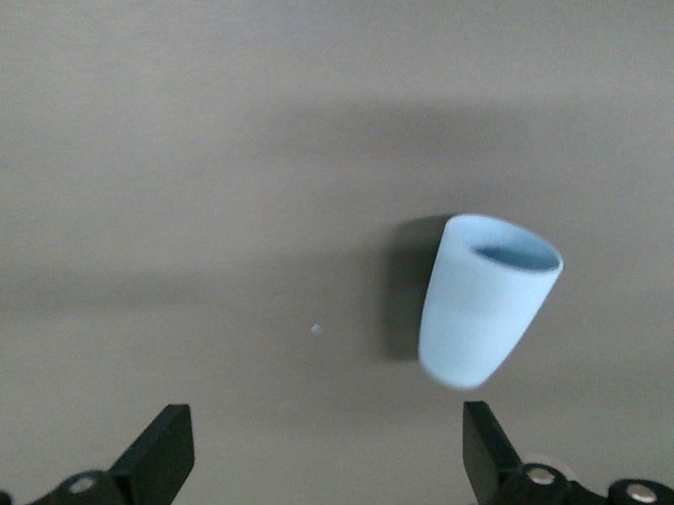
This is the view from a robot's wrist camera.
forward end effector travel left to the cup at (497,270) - 12 cm.
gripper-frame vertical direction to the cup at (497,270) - Up.
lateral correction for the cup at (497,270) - Right 9 cm.
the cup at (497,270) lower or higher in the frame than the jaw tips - Higher.
